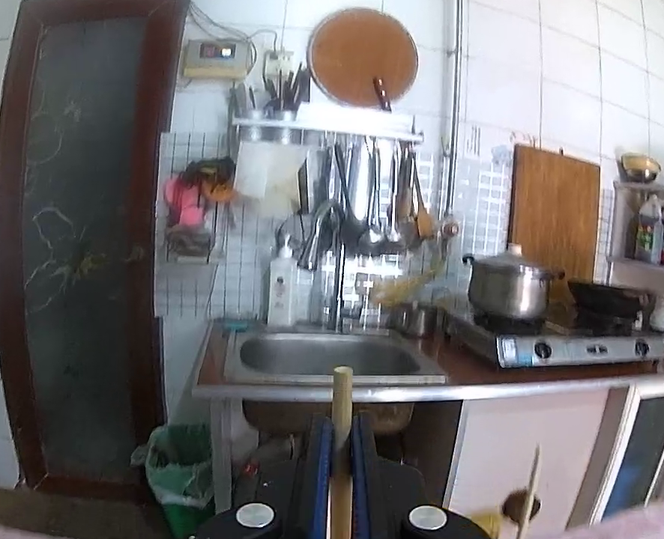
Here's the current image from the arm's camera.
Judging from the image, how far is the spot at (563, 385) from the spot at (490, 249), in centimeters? 66.0
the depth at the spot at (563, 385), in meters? 1.065
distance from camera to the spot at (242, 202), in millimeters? 1384
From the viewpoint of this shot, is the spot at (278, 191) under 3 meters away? Yes.
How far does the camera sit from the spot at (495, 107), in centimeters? 156.5
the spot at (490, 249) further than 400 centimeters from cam No.
